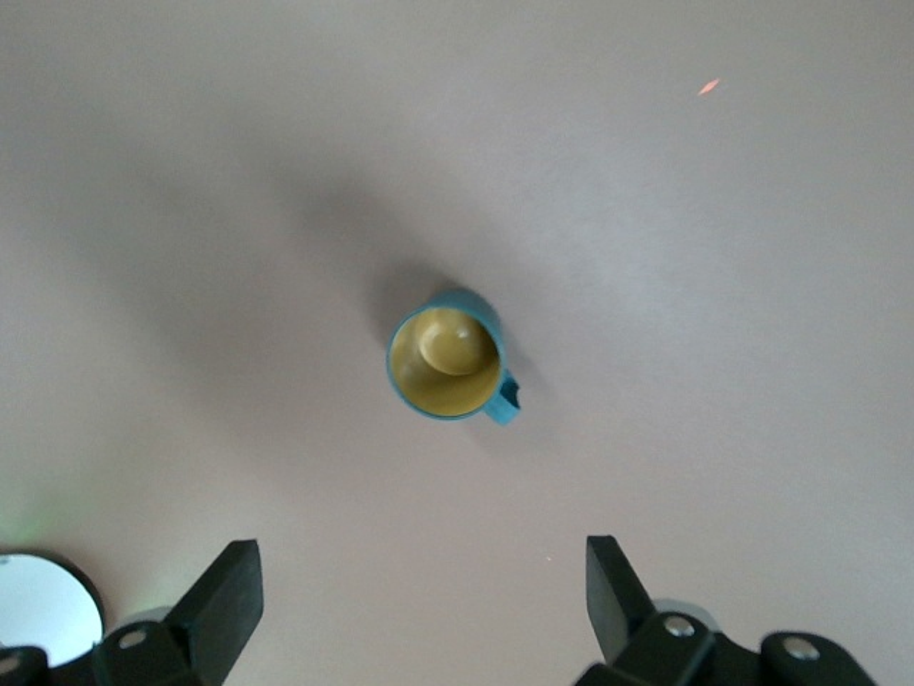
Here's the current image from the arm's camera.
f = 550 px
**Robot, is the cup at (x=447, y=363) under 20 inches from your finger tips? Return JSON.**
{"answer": true}

